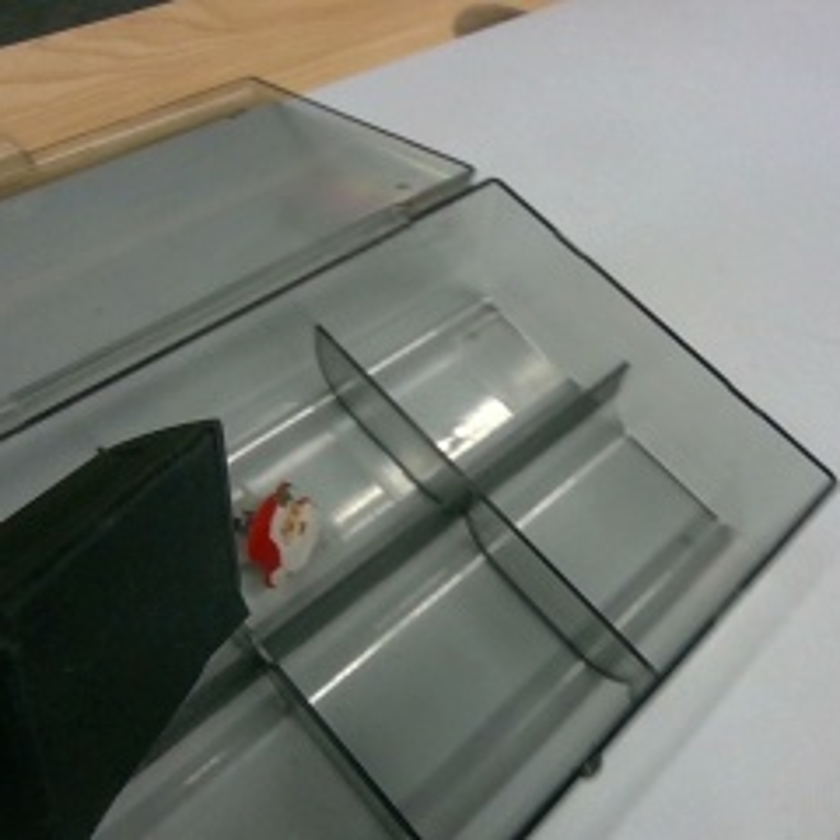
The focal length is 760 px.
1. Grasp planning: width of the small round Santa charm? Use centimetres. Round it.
2
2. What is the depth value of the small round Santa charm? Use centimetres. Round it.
17
